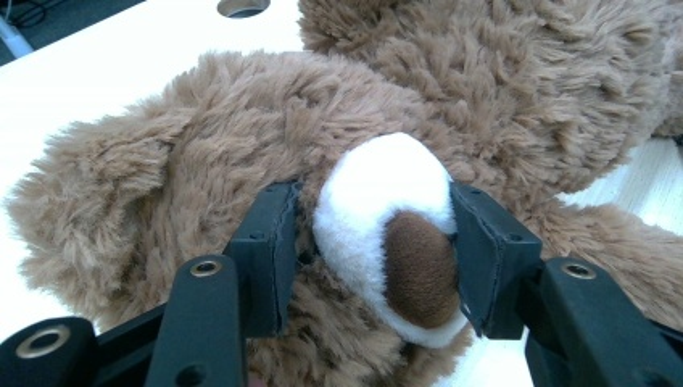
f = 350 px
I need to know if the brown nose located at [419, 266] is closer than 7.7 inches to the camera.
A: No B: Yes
B
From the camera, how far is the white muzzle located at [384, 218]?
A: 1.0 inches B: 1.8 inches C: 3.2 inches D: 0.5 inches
C
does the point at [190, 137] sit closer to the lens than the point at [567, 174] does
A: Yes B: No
A
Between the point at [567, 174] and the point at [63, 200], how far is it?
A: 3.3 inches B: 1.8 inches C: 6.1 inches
C
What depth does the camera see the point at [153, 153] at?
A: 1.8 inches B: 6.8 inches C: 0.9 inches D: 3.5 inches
D
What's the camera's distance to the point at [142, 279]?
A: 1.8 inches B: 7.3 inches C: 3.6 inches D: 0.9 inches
C
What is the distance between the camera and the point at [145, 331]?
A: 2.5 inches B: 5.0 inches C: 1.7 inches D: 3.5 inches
A
